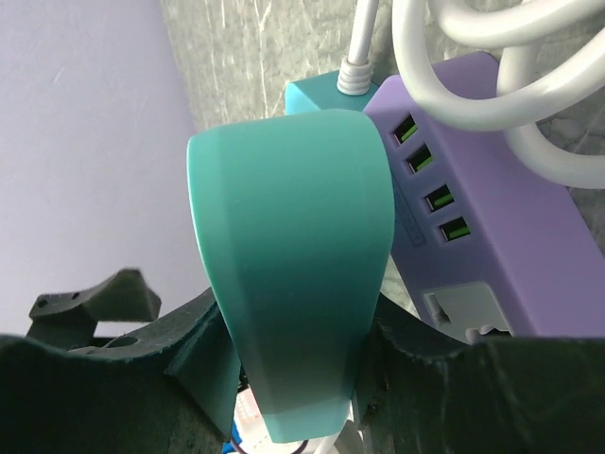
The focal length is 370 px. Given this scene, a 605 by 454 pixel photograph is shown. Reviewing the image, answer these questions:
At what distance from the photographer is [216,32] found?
0.333 meters

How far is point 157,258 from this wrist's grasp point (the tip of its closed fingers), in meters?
0.648

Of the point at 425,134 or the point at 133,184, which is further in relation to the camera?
the point at 133,184

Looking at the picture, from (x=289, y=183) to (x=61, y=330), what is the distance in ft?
1.083

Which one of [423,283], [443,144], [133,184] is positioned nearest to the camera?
[443,144]

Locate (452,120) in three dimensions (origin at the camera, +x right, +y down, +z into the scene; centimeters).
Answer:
(3.2, -2.3, 8.3)

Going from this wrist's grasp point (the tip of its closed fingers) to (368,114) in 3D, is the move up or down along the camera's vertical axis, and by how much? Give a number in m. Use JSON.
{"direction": "up", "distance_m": 0.051}

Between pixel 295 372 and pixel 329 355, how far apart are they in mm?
12

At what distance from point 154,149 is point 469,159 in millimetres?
656

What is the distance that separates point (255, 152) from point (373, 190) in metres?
0.021

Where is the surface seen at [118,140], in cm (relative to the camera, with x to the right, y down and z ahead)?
(-32.3, -14.3, 62.4)

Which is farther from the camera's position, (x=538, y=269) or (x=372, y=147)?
(x=538, y=269)

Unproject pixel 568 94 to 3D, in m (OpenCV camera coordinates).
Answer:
(0.044, -0.022, 0.063)

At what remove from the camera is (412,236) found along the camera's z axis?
4.44 inches

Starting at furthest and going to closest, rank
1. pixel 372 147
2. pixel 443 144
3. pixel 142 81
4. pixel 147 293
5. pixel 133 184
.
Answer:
pixel 133 184
pixel 142 81
pixel 147 293
pixel 443 144
pixel 372 147

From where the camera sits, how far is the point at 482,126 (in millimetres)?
77

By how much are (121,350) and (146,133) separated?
653mm

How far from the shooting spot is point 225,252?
0.061m

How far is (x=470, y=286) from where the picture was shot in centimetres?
10.0

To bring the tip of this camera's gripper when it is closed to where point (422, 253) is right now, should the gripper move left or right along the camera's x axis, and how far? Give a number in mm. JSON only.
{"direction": "right", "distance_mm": 39}

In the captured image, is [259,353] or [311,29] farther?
[311,29]

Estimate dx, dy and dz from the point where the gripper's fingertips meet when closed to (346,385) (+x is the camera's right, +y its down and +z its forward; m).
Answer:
(0.016, 0.027, -0.045)

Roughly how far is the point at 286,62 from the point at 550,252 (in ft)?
0.614

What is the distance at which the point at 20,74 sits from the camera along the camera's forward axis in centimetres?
53.9

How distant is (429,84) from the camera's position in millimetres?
86

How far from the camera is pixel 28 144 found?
1.870 ft

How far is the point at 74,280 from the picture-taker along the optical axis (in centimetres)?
66.7
